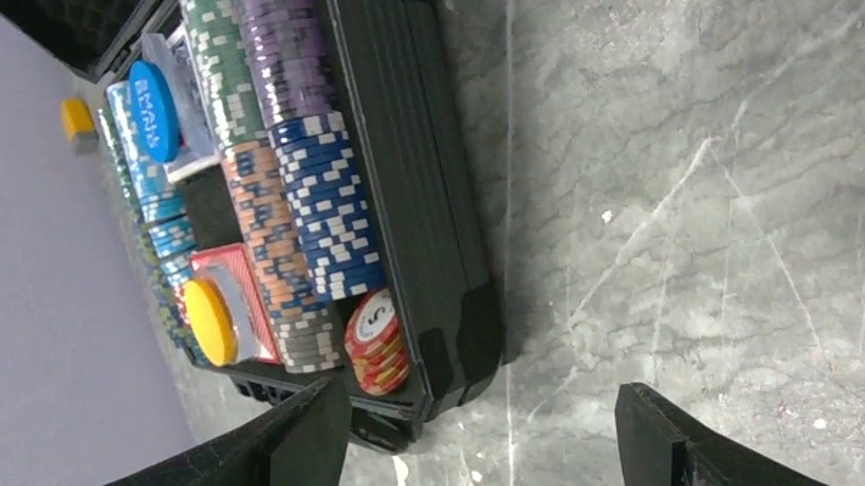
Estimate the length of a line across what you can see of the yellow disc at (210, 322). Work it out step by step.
Actual size ≈ 5.0 cm
Opposite edges: (193, 278), (227, 365)
Apparent size = √((227 - 193)² + (365 - 278)²) = 93 px
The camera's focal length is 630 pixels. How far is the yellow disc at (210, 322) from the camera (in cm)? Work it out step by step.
Depth = focal length × actual size / apparent size = 630 × 5.0 / 93 = 33.9 cm
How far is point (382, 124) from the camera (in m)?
0.23
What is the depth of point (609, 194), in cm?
21.7
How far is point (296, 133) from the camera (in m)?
0.23
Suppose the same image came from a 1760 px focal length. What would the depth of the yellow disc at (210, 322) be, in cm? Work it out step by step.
Depth = focal length × actual size / apparent size = 1760 × 5.0 / 93 = 94.6 cm
